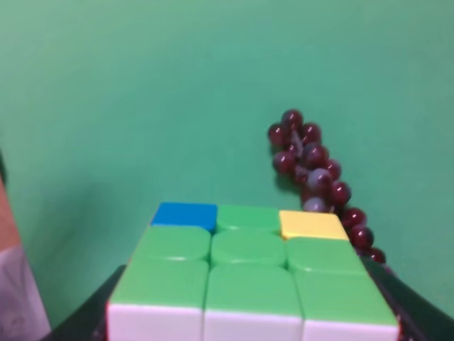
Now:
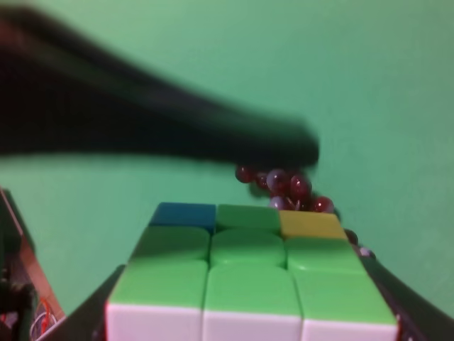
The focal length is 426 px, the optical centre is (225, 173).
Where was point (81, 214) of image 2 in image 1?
[75, 157]
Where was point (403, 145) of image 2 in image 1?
[447, 178]
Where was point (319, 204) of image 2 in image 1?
[354, 216]
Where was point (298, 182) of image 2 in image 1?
[339, 188]
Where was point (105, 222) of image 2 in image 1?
[102, 174]
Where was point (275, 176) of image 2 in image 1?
[320, 177]
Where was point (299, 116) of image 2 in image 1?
[348, 119]
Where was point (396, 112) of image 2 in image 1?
[447, 143]
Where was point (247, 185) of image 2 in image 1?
[275, 175]
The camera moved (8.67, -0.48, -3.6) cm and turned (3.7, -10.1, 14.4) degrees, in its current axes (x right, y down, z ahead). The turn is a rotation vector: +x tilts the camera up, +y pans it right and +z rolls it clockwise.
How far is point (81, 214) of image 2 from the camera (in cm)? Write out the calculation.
In image 1: (75, 157)
Lens distortion: small
Corrected for the turn = (75, 157) rotated by (-3.7, 10.1, -14.4) degrees = (158, 211)
Parallax in x = 158 - 81 = 77 px
Pixels from centre = 158 - 225 = -67 px
Depth = (focal length · move right - pixels from centre · move ahead) / parallax = (426 · 8.67 - (-67) · (-3.6)) / 77 = (3693.42 - 241.2) / 77 = 3452.22 / 77 = 44.8 cm
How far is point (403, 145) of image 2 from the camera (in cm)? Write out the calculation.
In image 1: (447, 178)
Lens distortion: small
Corrected for the turn = (447, 178) rotated by (-3.7, 10.1, -14.4) degrees = (549, 135)
Parallax in x = 549 - 403 = 146 px
Pixels from centre = 549 - 225 = 324 px
Depth = (focal length · move right - pixels from centre · move ahead) / parallax = (426 · 8.67 - 324 · (-3.6)) / 146 = (3693.42 - (-1166.4)) / 146 = 4859.82 / 146 = 33.3 cm
